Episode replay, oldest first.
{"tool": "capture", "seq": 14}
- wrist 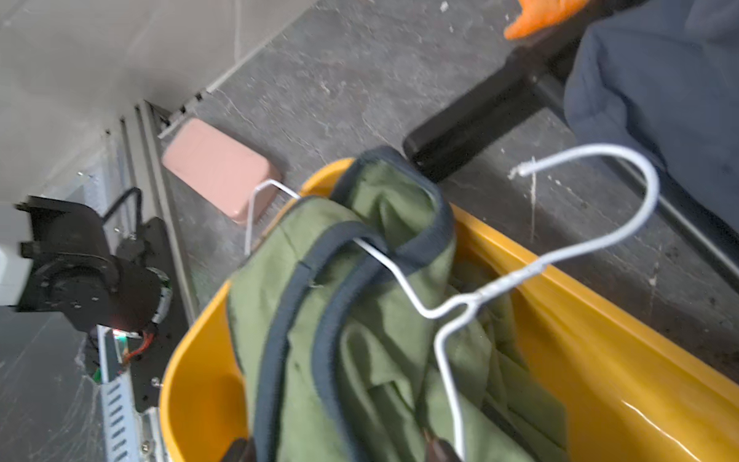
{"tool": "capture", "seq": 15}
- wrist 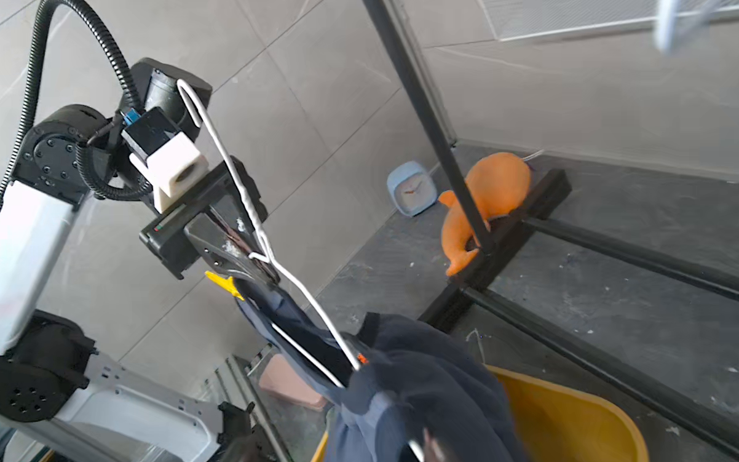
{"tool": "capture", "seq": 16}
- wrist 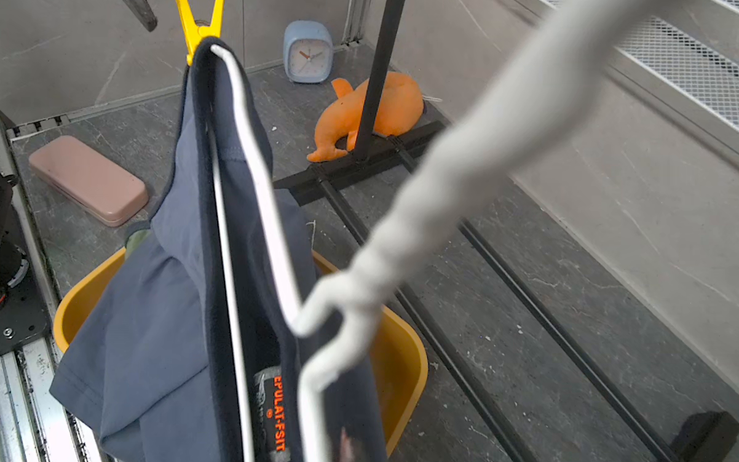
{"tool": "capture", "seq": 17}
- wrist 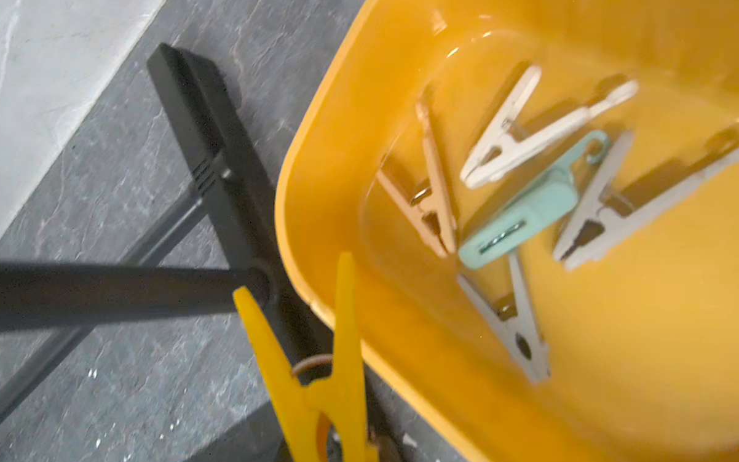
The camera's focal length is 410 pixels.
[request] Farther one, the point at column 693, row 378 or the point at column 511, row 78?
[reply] The point at column 511, row 78.
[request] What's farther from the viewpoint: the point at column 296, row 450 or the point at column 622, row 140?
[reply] The point at column 622, row 140.
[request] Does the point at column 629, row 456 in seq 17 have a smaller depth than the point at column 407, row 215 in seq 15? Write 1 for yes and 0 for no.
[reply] 1
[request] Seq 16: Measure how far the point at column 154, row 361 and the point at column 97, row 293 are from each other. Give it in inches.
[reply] Around 7.0 inches.
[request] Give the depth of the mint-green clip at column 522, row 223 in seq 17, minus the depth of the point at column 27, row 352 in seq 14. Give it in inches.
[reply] -11.8 inches.
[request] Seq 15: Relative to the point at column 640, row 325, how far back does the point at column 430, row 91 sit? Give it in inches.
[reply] Around 17.3 inches.
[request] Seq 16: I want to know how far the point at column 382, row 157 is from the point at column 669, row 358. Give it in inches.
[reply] Around 19.6 inches.
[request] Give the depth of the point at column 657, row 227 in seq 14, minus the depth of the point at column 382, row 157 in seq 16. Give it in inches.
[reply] -15.6 inches.
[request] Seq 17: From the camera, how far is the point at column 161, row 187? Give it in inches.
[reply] Around 12.9 inches.
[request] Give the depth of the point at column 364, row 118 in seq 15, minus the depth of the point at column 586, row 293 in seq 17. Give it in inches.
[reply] 29.6 inches.
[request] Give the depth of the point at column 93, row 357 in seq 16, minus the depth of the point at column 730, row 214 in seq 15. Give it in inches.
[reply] -7.8 inches.
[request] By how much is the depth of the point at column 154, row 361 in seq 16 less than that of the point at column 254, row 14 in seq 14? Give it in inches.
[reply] 10.2 inches.
